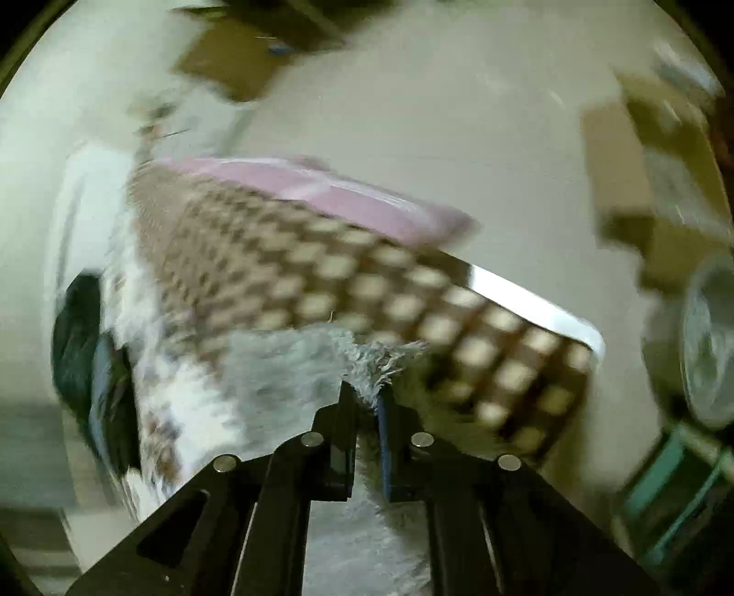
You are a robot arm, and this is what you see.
- Could you estimate how far the spot at pixel x=345, y=186 is from the camera (millimetres)? Return JSON.
- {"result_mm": 357}
- How much is the distance from the spot at pixel x=193, y=245 to the spot at pixel x=345, y=186 (millimetres)? Return JSON.
- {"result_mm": 287}
- Please tell me the depth of the spot at pixel x=401, y=484 as seen from the camera. Measure in millimetres. Return JSON.
- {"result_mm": 65}
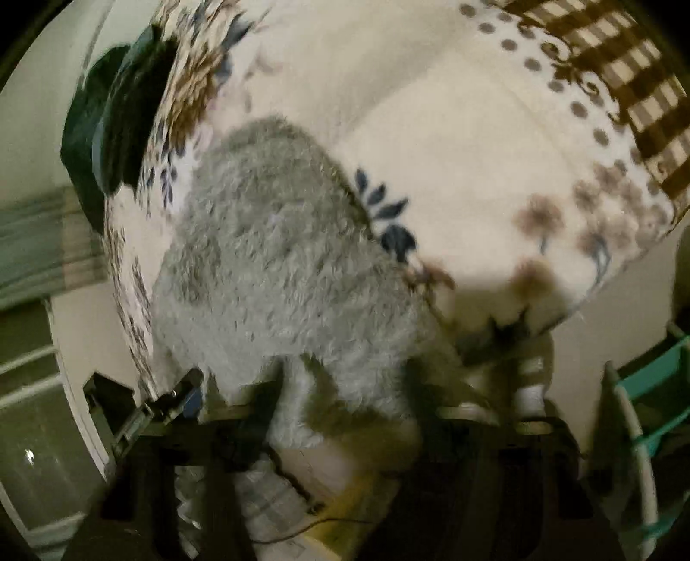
- Could you estimate how far the spot at pixel x=186, y=141 is from the camera (millimetres)? Return JSON.
- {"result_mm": 275}
- How much is the distance from the spot at pixel x=172, y=121 to the spot at pixel x=453, y=93 (millimetres)? Return JSON.
- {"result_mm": 416}
- Please tell me the depth of the spot at pixel x=409, y=72 as seen from the camera. Measure in millimetres. Return JSON.
- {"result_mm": 117}
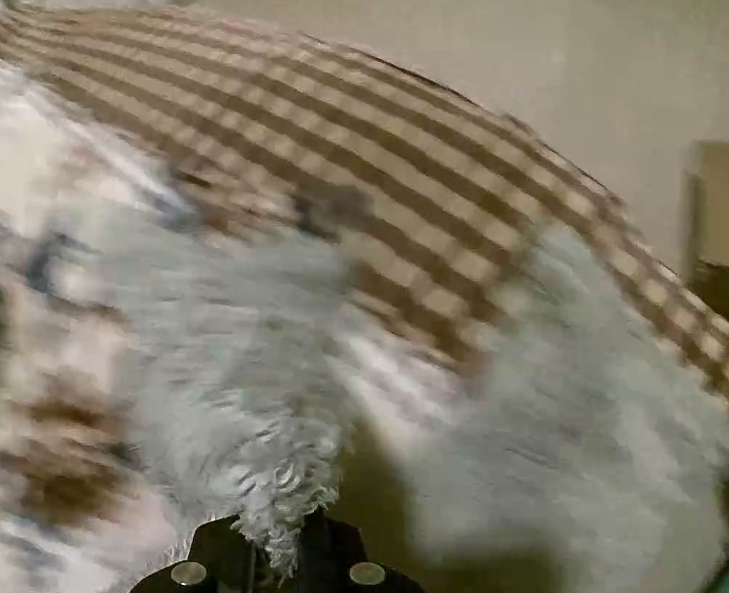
- Could you estimate how far the spot at pixel x=67, y=321 is from the camera (millimetres)? Return JSON.
- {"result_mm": 429}
- How much is the distance from the spot at pixel x=79, y=484 to the spot at pixel x=109, y=128 (millimetres)? Return JSON.
- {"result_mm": 420}
- Please tell me the depth of the spot at pixel x=79, y=484 as seen from the camera. Measure in millimetres. Return JSON.
- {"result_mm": 377}
